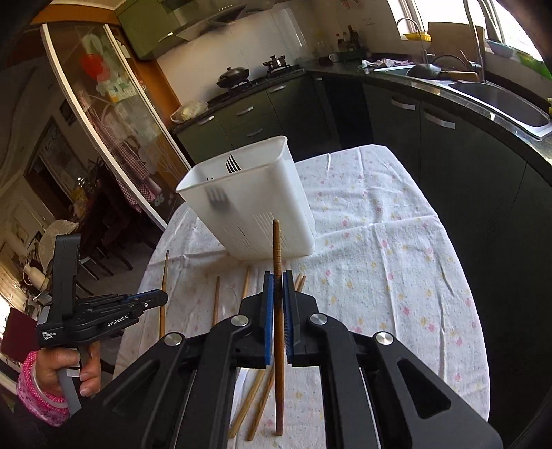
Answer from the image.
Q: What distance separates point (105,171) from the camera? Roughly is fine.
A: I'd say 124 cm.
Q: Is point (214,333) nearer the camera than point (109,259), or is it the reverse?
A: The closer one is point (214,333).
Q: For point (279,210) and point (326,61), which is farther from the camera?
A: Point (326,61), I'd say.
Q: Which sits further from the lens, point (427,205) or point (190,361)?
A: Probably point (427,205).
